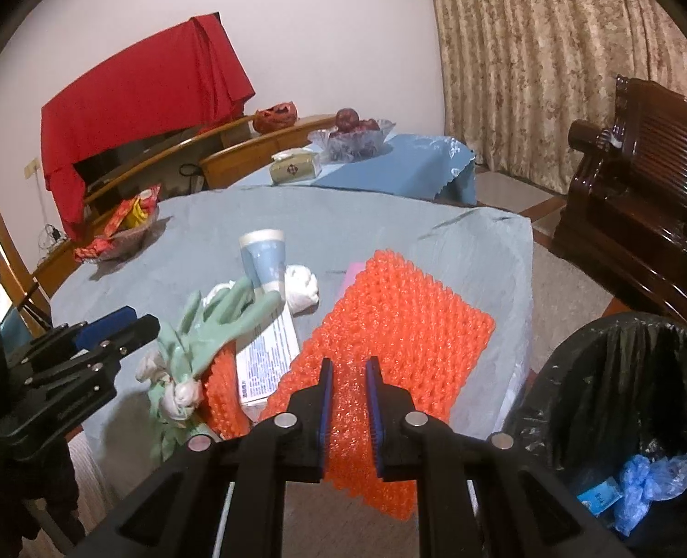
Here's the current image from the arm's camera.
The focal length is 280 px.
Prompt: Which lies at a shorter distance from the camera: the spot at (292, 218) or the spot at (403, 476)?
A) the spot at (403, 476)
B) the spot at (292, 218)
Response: A

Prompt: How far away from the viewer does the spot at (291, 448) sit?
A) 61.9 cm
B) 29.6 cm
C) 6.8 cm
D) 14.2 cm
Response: C

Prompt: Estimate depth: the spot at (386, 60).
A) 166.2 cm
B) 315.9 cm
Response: A

